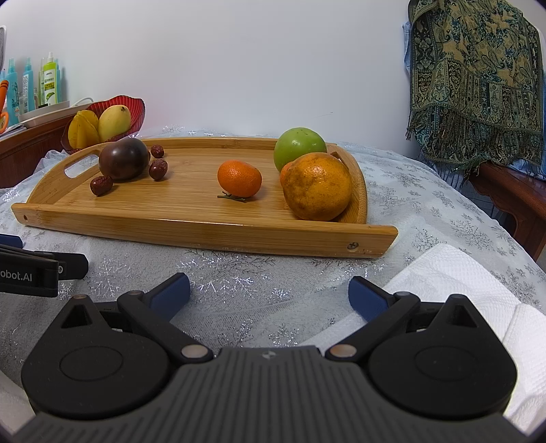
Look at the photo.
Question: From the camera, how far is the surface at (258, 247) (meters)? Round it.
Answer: I'd say 0.17 meters.

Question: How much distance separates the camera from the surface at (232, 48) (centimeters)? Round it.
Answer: It's roughly 57 centimeters from the lens.

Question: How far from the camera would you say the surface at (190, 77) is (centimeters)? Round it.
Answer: The depth is 61 centimeters.

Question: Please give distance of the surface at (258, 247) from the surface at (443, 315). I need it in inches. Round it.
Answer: Around 5 inches, point to point.

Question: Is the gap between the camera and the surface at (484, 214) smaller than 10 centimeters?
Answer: No.

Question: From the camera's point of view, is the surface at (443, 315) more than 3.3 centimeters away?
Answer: Yes.

